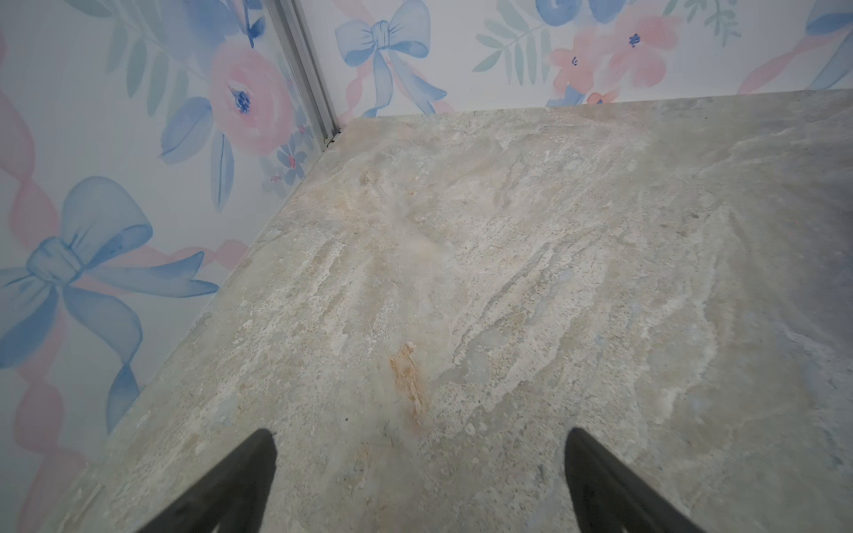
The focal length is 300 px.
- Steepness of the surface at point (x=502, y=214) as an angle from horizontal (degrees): 0°
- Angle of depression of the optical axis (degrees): 45°
